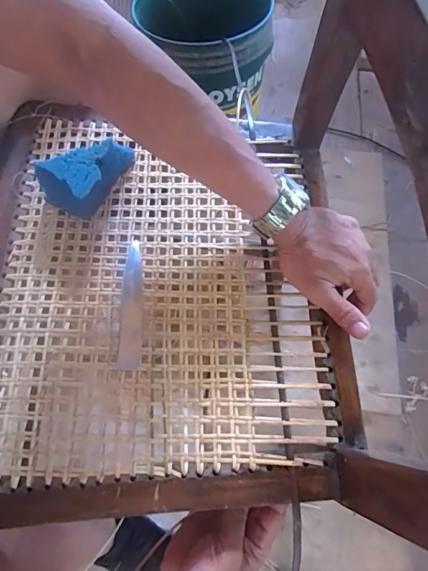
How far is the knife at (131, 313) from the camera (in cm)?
40.8
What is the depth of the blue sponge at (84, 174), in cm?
43.0
